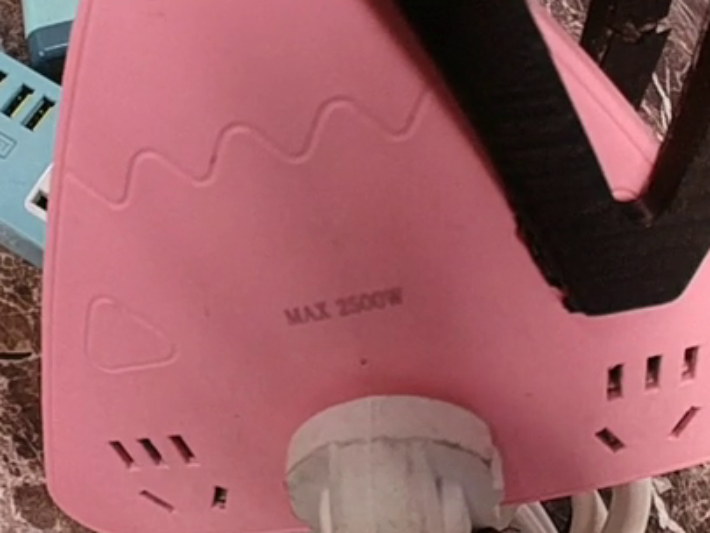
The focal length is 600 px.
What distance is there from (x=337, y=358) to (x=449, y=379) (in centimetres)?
1.6

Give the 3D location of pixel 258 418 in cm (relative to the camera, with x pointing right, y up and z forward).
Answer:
(-1.5, -2.3, 8.8)

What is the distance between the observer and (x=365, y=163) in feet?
0.217

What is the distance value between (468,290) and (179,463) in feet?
0.190

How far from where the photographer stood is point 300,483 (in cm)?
8.4

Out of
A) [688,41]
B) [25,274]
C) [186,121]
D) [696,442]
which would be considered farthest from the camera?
[688,41]

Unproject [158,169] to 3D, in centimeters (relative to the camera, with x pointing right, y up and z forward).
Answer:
(-2.3, 1.1, 6.7)

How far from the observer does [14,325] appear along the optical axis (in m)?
0.178

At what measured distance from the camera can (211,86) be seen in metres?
0.062

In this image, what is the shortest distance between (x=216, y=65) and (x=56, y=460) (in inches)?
3.13

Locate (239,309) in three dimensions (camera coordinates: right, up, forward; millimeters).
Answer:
(-15, -6, 78)

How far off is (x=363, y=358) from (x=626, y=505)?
6.5 centimetres

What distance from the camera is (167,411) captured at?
0.291ft

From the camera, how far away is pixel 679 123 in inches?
2.28

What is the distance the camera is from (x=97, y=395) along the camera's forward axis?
8.8 centimetres

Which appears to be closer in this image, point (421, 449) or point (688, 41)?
point (421, 449)

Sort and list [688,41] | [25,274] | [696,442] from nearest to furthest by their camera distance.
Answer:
[696,442] < [25,274] < [688,41]

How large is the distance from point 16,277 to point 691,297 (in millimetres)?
195

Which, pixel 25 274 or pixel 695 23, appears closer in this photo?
pixel 25 274

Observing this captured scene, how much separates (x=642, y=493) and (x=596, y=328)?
49mm

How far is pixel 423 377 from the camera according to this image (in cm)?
8.2

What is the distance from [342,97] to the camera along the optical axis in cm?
6.2
